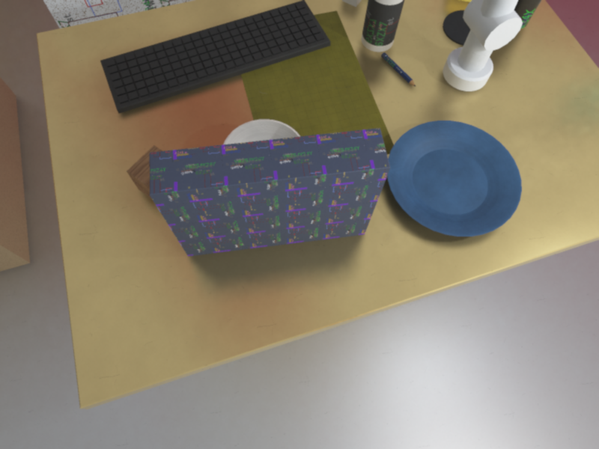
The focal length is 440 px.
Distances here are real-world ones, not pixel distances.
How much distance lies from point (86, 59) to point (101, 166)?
0.844ft

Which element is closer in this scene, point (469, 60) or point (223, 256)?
point (223, 256)

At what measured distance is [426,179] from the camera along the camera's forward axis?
76.5 cm

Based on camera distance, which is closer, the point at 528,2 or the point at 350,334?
the point at 528,2

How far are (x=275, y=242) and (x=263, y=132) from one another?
0.208 metres

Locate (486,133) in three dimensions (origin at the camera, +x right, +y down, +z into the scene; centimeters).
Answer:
(33.3, -16.2, 78.3)

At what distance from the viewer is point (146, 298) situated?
0.675 metres

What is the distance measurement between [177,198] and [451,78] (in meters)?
0.592

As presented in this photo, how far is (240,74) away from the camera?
0.857 meters

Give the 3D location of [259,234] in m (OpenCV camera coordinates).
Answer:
(-0.060, 0.015, 0.663)

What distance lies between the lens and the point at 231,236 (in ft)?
2.154

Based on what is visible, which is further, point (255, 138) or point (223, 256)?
point (255, 138)

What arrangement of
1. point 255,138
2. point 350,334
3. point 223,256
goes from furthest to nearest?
point 350,334 > point 255,138 > point 223,256

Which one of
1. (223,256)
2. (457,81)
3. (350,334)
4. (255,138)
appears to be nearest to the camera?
(223,256)

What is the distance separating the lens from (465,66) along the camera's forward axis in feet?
2.696

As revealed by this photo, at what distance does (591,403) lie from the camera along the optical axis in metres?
1.357

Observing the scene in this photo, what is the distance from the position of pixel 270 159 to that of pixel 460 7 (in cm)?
68.3

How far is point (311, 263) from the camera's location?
70.3 cm

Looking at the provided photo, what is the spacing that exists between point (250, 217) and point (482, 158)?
1.453 feet

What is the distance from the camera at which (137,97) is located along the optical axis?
81.2 cm

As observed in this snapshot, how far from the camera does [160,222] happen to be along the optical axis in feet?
2.387

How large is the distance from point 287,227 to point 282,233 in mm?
22

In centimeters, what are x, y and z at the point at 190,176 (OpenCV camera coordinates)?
(-13.0, -5.8, 52.3)
